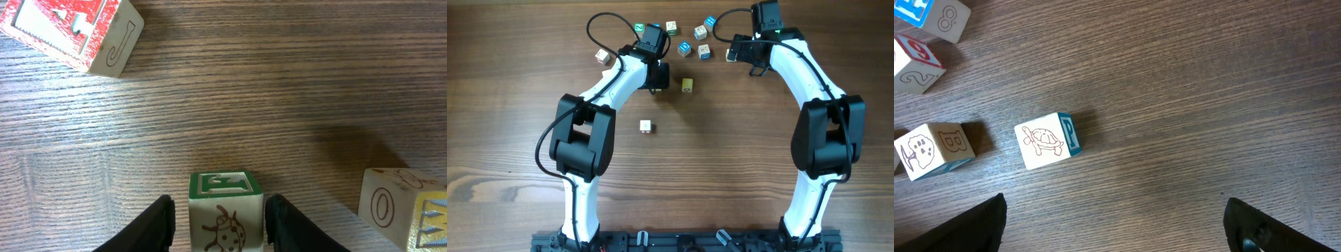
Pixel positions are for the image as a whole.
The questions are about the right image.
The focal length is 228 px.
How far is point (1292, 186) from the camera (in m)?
0.16
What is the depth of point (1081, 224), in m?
0.17
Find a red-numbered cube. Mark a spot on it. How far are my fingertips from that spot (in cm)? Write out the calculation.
Where the fingertips would meet: pixel (1115, 208), depth: about 9.5 cm
Red-numbered cube: pixel (915, 63), depth: about 15.7 cm
Forward = object depth - fingertip depth = 15.7 - 9.5 = 6.2 cm
Right of the fingertips: about -14.0 cm
Down from the fingertips: about -7.8 cm
Distance = sqrt(forward^2 + right^2 + down^2) = sqrt(6.2^2 + (-14.0)^2 + (-7.8)^2) = 17.2 cm
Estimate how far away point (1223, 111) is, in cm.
16.1
